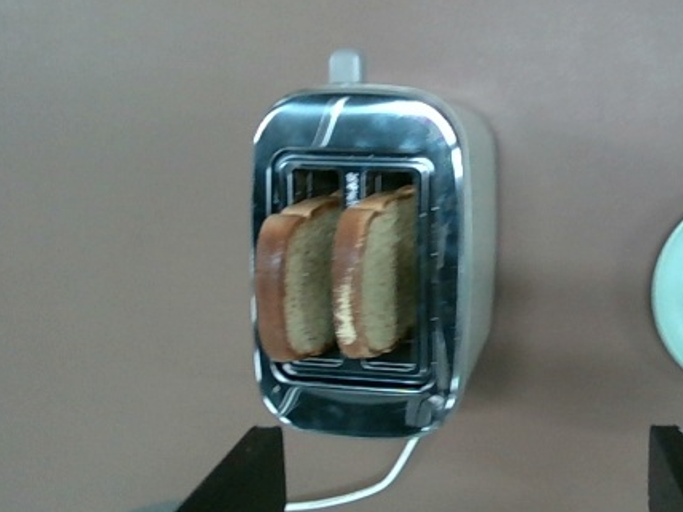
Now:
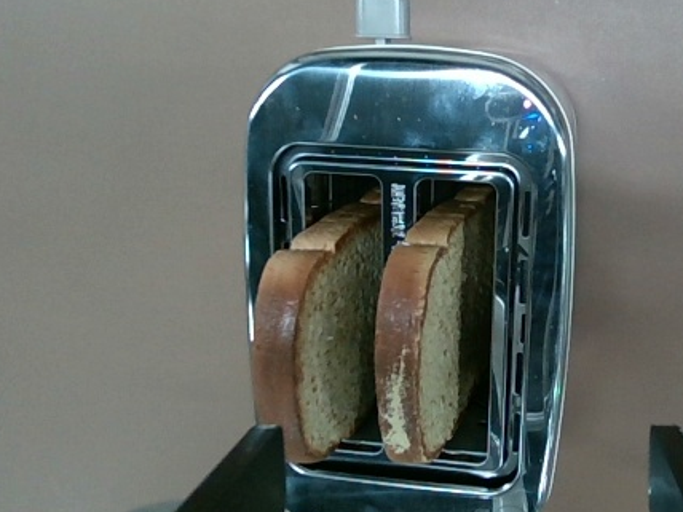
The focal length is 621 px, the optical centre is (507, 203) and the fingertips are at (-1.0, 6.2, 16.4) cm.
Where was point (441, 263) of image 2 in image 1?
[377, 220]
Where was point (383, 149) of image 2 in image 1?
[343, 151]
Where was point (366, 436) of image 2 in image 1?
[330, 356]
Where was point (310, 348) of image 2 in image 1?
[292, 276]
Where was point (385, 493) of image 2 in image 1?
[343, 396]
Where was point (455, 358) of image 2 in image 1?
[392, 295]
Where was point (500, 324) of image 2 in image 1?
[420, 267]
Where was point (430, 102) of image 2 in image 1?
[372, 120]
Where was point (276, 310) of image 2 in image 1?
[269, 248]
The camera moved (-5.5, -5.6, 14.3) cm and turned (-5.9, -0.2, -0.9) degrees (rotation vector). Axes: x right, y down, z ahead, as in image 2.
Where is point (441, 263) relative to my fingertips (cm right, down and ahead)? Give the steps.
Match in image 1: (377, 220)
Lens distortion: small
Without the rotation = (377, 220) rotated by (5.9, 0.2, 0.9) degrees = (379, 154)
Shift in y = 154 - 263 = -109 px
Pixels from centre = 154 - 203 = -49 px
Depth = (focal length × move down - pixels from centre × move ahead) / shift = (621 × (-5.6) - (-49) × 14.3) / (-109) = (-3477.6 - (-700.7)) / (-109) = -2776.9 / (-109) = 25.5 cm
Right of the camera = (x - centre x) × depth / focal length = (441 - 507) × 25.5 / 621 = -2.7 cm
Down from the camera = (y - centre y) × depth / focal length = (263 - 203) × 25.5 / 621 = 2.5 cm
From the fingertips = (right, down, depth) - fingertips = (-2.7, 2.5, 25.5) - (-1.0, 6.2, 16.4) = (-1.7, -3.7, 9.1) cm
Between the fingers? no
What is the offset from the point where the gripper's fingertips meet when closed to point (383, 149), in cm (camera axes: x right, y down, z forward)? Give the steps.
Match in image 1: (343, 151)
Lens distortion: small
Without the rotation = (343, 151) rotated by (5.9, 0.2, 0.9) degrees = (344, 83)
Shift in y = 83 - 149 = -66 px
Pixels from centre = 83 - 203 = -120 px
Depth = (focal length × move down - pixels from centre × move ahead) / shift = (621 × (-5.6) - (-120) × 14.3) / (-66) = (-3477.6 - (-1716)) / (-66) = -1761.6 / (-66) = 26.7 cm
Right of the camera = (x - centre x) × depth / focal length = (383 - 507) × 26.7 / 621 = -5.3 cm
Down from the camera = (y - centre y) × depth / focal length = (149 - 203) × 26.7 / 621 = -2.3 cm
From the fingertips = (right, down, depth) - fingertips = (-5.3, -2.3, 26.7) - (-1.0, 6.2, 16.4) = (-4.3, -8.5, 10.3) cm
Between the fingers? no
